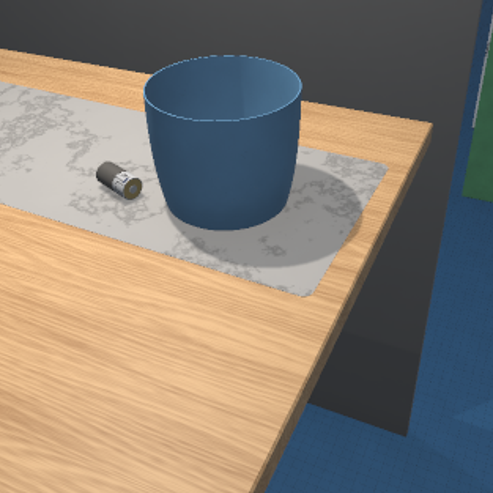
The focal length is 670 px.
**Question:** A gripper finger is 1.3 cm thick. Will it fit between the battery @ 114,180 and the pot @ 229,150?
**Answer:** Yes

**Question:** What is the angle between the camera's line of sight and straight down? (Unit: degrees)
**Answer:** About 52 degrees

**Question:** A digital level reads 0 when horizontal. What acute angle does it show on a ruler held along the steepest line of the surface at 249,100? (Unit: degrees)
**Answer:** About 87 degrees

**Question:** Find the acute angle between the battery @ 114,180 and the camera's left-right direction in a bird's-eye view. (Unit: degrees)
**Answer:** About 45 degrees

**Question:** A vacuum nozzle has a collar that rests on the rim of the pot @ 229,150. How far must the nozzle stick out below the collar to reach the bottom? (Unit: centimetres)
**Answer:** About 12.3 cm

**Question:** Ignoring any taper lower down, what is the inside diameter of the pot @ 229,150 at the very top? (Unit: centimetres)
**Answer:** About 15.1 cm

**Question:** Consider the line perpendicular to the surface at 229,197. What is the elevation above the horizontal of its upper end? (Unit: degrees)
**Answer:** About 7 degrees

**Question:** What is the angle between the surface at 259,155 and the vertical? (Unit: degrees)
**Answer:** About 2 degrees

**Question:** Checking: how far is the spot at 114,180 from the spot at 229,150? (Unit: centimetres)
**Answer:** About 16.6 cm

